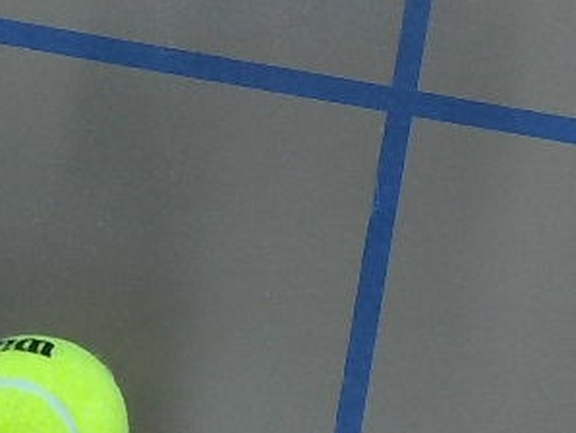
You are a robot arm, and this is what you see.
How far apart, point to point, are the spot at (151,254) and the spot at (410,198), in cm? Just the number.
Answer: 10.3
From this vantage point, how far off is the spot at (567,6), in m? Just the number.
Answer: 0.359
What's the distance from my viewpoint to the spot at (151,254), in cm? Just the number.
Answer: 34.6
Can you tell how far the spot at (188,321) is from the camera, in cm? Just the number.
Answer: 34.7
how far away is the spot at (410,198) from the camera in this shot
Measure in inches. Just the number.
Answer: 13.9
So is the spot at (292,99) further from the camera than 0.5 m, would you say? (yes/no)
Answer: No.
